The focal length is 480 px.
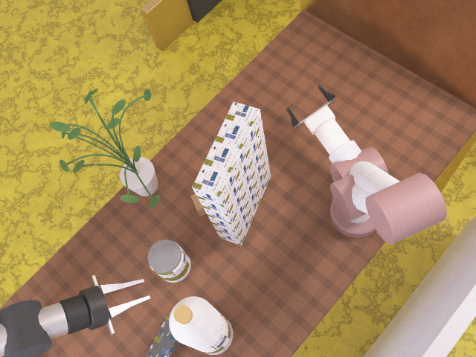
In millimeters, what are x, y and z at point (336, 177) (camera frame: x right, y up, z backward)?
(228, 3, -1104)

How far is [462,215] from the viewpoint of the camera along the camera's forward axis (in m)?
1.901

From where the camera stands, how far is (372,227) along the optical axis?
1.112 metres

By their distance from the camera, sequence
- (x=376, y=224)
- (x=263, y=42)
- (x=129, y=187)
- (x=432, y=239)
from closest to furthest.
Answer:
(x=376, y=224)
(x=129, y=187)
(x=432, y=239)
(x=263, y=42)

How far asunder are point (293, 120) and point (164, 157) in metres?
0.377

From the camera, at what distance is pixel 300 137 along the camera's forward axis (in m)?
1.273

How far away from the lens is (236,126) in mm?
936

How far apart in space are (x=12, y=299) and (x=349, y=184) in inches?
34.23

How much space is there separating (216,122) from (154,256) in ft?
1.427

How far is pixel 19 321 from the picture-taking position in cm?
84.1

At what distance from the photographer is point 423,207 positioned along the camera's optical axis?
0.786m

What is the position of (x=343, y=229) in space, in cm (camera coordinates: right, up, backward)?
(24.7, -12.0, -112.1)

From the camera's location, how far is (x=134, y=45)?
97.90 inches

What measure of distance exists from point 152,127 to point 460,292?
71.22 inches

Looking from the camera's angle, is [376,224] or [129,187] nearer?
[376,224]

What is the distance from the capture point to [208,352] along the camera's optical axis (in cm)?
100.4

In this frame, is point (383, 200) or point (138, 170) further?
point (138, 170)
